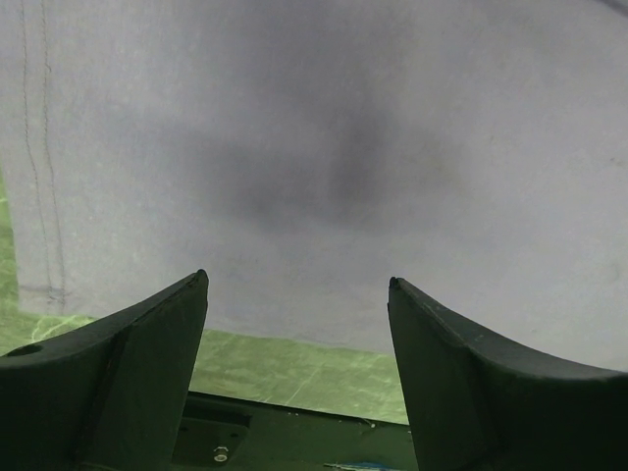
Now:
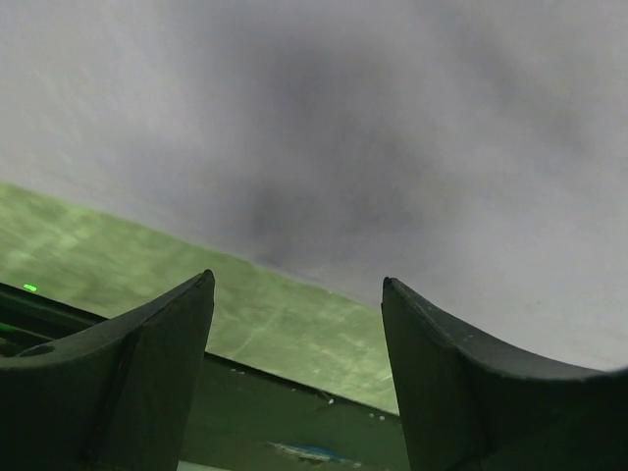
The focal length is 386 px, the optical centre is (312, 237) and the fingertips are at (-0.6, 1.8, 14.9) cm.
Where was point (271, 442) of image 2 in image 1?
[328, 463]
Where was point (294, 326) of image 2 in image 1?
[332, 375]
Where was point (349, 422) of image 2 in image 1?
[391, 439]
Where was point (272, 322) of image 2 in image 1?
[314, 375]
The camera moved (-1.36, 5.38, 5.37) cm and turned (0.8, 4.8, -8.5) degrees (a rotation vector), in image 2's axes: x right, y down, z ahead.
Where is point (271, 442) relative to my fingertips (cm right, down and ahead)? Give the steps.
Match in image 1: (328, 463)
Lens distortion: small
With the camera's turn undone = (328, 463) rotated by (-0.8, -4.8, 8.5) degrees = (261, 469)
Disparity in y = 469 - 442 = 27 px
Pixels from centre = 469 - 237 = 232 px
Depth = (focal length * move down - pixels from centre * move ahead) / disparity = (386 * 5.38 - 232 * 5.37) / 27 = (2076.68 - 1245.84) / 27 = 830.84 / 27 = 30.8 cm
Right of the camera = (x - centre x) * depth / focal length = (271 - 312) * 30.8 / 386 = -3.3 cm
Down from the camera = (y - centre y) * depth / focal length = (442 - 237) * 30.8 / 386 = 16.4 cm
Offset = (right, down, depth) - fingertips = (-3.3, 16.4, 30.8) - (-0.6, 1.8, 14.9) = (-2.7, 14.6, 15.9) cm
Would closing now pinch that exact spot? no
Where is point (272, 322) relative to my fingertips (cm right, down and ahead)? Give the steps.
Match in image 1: (314, 375)
Lens distortion: small
With the camera's turn undone = (314, 375) rotated by (-0.8, -4.8, 8.5) degrees = (261, 378)
Disparity in y = 378 - 322 = 56 px
Pixels from centre = 378 - 237 = 141 px
Depth = (focal length * move down - pixels from centre * move ahead) / disparity = (386 * 5.38 - 141 * 5.37) / 56 = (2076.68 - 757.17) / 56 = 1319.51 / 56 = 23.6 cm
Right of the camera = (x - centre x) * depth / focal length = (272 - 312) * 23.6 / 386 = -2.4 cm
Down from the camera = (y - centre y) * depth / focal length = (322 - 237) * 23.6 / 386 = 5.2 cm
Offset = (right, down, depth) - fingertips = (-2.4, 5.2, 23.6) - (-0.6, 1.8, 14.9) = (-1.8, 3.4, 8.7) cm
Would closing now pinch that exact spot? no
